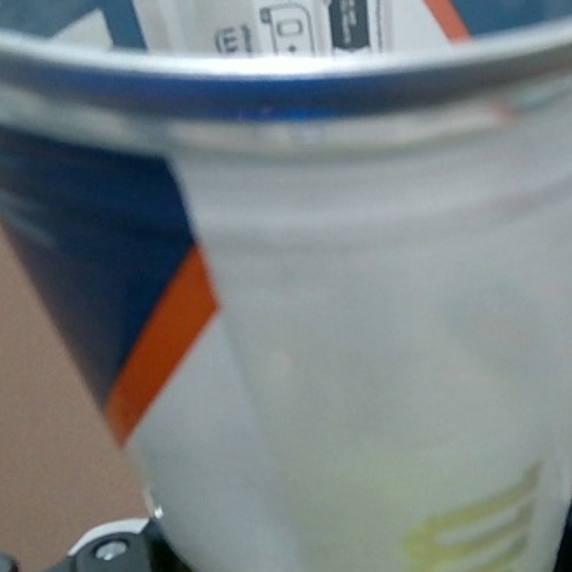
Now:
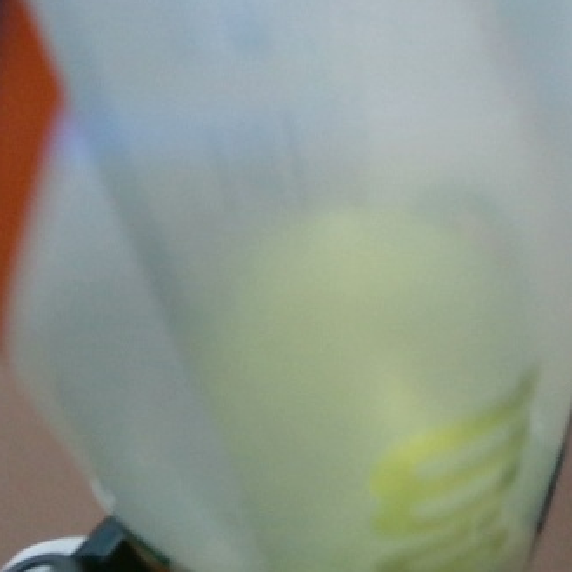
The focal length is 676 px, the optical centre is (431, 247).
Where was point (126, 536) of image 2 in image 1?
on the gripper
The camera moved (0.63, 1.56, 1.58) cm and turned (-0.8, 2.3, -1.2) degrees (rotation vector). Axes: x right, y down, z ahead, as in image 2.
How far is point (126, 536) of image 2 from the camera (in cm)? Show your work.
Same point in image 1: it moves with the camera, so can't triangulate
Depth ≈ 11.7 cm
